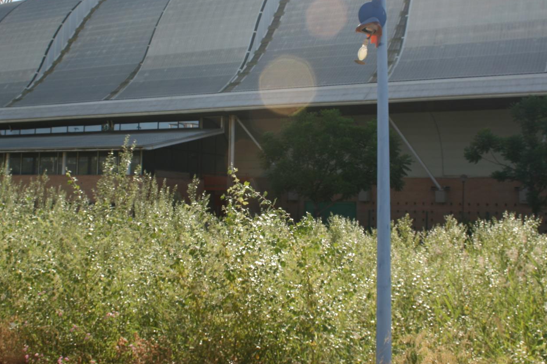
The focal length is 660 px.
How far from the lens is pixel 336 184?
29402 mm

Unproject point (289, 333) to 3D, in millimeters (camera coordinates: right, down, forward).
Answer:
(195, 1877, 8292)

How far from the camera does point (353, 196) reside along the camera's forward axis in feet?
105

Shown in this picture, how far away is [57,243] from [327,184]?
20.0 meters

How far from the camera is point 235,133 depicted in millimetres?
38550

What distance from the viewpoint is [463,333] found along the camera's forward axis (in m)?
8.86

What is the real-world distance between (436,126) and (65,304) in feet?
89.5

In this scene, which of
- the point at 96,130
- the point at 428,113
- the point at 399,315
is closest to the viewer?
the point at 399,315

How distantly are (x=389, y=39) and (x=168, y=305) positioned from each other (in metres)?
30.2

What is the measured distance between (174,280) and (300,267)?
5.78 feet

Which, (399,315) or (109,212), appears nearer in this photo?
(399,315)

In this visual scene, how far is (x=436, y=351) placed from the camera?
27.5ft

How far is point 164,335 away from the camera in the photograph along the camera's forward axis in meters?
8.96

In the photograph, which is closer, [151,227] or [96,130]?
[151,227]

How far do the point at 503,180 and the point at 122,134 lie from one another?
70.7 ft

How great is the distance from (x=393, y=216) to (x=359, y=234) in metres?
18.8

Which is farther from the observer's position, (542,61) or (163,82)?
(163,82)

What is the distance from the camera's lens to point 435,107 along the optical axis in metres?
33.3

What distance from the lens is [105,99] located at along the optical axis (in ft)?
134

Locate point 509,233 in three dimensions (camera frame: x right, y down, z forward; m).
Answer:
(4.72, 1.02, 13.29)

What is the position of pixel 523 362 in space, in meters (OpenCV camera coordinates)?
(2.95, 2.11, 7.93)

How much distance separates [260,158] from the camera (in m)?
33.9

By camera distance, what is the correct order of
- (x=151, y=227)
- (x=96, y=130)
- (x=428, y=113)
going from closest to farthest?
(x=151, y=227) < (x=428, y=113) < (x=96, y=130)
